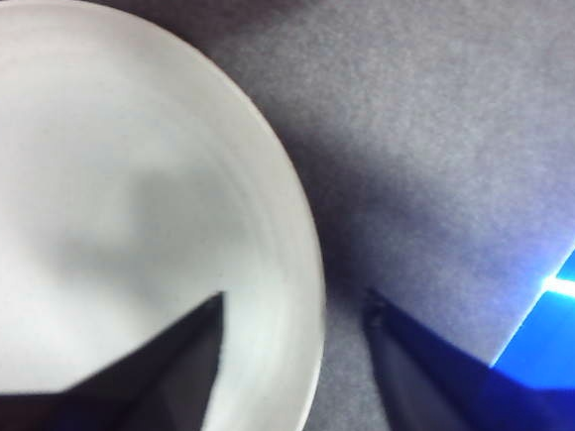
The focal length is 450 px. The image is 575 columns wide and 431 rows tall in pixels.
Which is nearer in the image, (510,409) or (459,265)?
(510,409)

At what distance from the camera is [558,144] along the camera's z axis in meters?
0.150

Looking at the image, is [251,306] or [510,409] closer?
[510,409]

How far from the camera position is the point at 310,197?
6.44 inches

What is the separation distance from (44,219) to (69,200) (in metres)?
0.013

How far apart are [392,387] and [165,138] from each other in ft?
0.380

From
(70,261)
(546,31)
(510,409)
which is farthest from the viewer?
(70,261)

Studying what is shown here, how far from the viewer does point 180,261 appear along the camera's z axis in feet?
0.541

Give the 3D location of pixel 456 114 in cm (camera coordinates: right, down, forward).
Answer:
(5.9, -3.5, 15.5)

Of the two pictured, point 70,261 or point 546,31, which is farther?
point 70,261

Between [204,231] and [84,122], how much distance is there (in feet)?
0.199

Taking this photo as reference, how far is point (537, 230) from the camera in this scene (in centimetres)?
15.0

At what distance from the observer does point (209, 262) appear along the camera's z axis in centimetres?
16.3

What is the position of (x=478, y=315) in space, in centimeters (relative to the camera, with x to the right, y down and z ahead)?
(6.5, 3.4, 15.4)

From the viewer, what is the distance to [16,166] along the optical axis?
17.3cm

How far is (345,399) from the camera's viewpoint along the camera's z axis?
16.5 centimetres

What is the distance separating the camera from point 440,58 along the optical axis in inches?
6.15

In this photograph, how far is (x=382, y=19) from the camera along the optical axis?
0.160 metres

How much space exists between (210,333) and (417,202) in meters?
0.086

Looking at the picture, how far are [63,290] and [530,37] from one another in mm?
189

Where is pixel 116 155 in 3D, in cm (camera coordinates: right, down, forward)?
(-6.3, -2.2, 16.8)

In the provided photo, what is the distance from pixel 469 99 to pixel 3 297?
7.34 inches

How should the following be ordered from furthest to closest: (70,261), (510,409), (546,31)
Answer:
(70,261) > (546,31) > (510,409)
